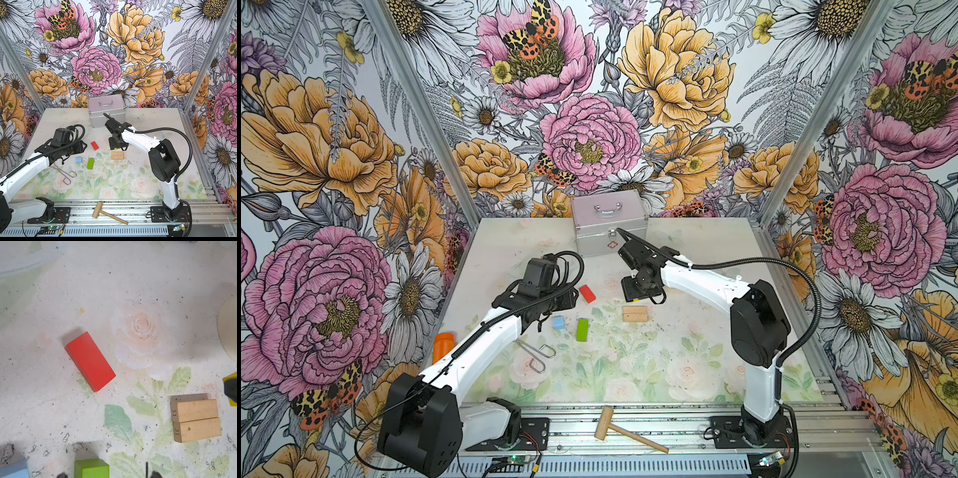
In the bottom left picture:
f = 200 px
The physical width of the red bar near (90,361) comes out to 3.3cm.
